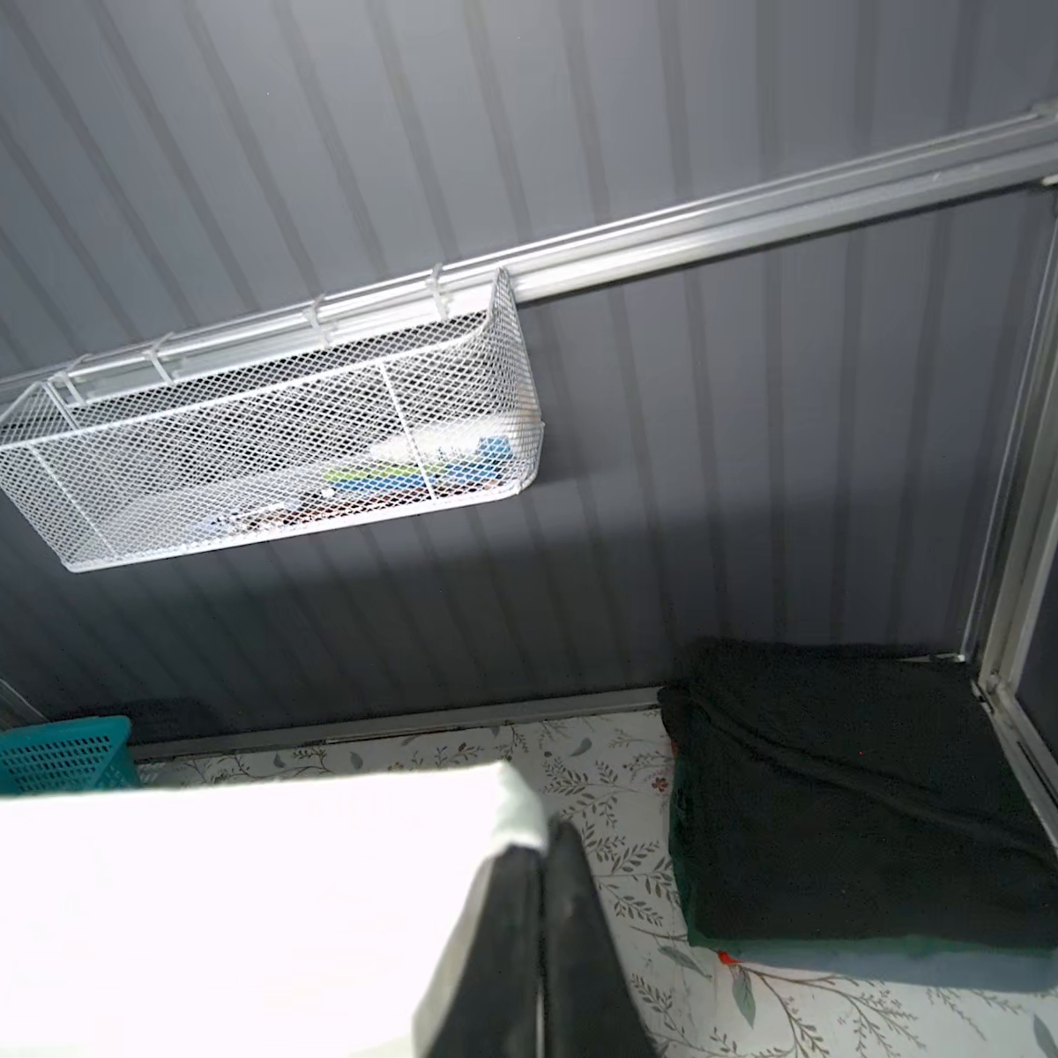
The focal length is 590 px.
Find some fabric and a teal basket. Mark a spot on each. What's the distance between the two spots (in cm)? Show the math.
Fabric: at (853, 824), depth ~ 43.6 cm
Teal basket: at (48, 758), depth ~ 72.8 cm
Gap in the image plane ~ 83.8 cm
Depth gap = 72.8 - 43.6 = 29.2 cm
Distance = sqrt(gap in the image plane**2 + depth gap**2) = sqrt(83.8**2 + 29.2**2) = 88.7 cm
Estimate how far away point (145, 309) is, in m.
0.480
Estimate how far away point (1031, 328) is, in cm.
43.9
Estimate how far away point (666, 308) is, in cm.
44.9
